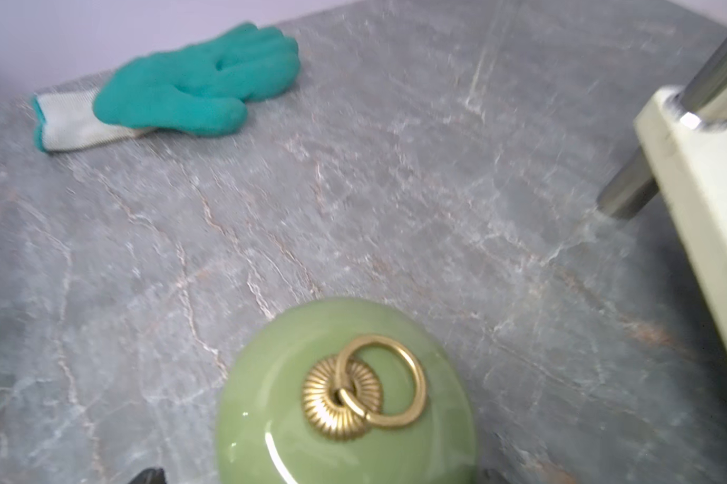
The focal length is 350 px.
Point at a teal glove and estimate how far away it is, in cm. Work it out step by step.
Pixel: (183, 90)
Edge pixels: (37, 143), (298, 58)
Span in the image = sqrt((298 - 37)^2 + (143 - 58)^2) = 274 px
Physical span: about 21.9 cm
Distance = focal length * physical span / span in the image = 350 * 21.9 / 274 = 28.0 cm
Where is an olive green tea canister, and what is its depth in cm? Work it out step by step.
Pixel: (349, 445)
Edge pixels: (217, 457), (474, 431)
Span in the image = sqrt((474 - 217)^2 + (457 - 431)^2) = 258 px
Physical span: about 7.2 cm
Distance = focal length * physical span / span in the image = 350 * 7.2 / 258 = 9.8 cm
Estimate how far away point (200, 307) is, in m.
0.211
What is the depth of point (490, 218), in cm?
23.9
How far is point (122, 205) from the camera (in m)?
0.254
